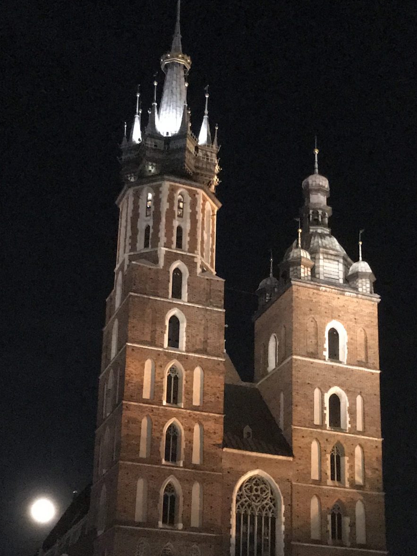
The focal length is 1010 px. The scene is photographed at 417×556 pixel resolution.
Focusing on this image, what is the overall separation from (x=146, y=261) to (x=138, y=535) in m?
15.7

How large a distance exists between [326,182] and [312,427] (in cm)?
2054

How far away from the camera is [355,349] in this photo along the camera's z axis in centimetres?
6009

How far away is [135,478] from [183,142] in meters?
22.2

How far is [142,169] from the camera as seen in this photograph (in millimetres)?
62121

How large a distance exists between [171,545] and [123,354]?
1077 cm

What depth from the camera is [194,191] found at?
61.6 m

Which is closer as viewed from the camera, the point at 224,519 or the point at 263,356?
the point at 224,519

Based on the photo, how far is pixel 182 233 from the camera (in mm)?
60194

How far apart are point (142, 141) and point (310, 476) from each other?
23.5 metres

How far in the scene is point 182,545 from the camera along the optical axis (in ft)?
168

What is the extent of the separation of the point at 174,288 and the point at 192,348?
3.90 metres

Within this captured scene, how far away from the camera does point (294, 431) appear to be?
56.5 m

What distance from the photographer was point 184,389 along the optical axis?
55059 mm

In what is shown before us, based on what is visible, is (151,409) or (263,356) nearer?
(151,409)

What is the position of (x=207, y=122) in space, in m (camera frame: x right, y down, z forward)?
(-0.01, -10.07, 67.61)

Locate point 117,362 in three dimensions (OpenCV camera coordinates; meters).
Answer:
(-5.01, 4.68, 56.31)

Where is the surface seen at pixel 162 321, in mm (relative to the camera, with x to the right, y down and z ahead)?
(-2549, 2431, 56356)

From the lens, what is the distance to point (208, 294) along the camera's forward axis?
5833 cm

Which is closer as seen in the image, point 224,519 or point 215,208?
point 224,519

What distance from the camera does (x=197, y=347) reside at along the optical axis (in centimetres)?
5654
